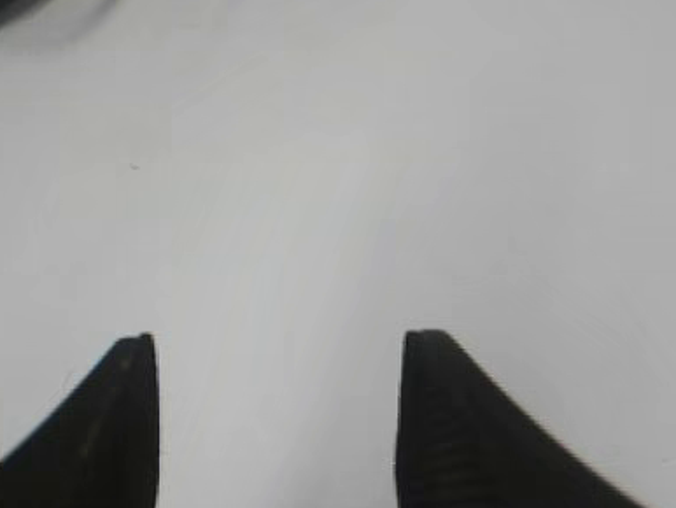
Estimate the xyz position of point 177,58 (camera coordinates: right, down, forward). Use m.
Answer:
(-0.082, -0.101, 0.435)

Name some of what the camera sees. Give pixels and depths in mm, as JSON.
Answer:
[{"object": "table", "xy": [512, 90], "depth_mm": 439}]

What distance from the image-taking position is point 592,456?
34.1cm

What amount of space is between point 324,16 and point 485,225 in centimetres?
15.1

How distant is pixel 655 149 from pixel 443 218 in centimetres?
11.4

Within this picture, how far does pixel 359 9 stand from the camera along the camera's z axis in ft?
1.519

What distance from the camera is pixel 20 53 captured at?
42.9cm

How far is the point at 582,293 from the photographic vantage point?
0.379m

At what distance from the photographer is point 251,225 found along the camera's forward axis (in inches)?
15.11

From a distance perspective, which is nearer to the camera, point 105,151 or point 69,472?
point 69,472

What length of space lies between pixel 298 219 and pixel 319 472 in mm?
115

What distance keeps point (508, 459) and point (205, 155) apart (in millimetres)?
333

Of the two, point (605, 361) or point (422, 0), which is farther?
point (422, 0)

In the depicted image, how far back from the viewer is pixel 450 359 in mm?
109

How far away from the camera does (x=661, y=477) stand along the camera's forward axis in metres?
0.339

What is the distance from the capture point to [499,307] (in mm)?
372

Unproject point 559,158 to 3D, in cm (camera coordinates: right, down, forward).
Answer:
(10.6, -4.6, 41.8)

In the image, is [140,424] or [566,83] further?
[566,83]
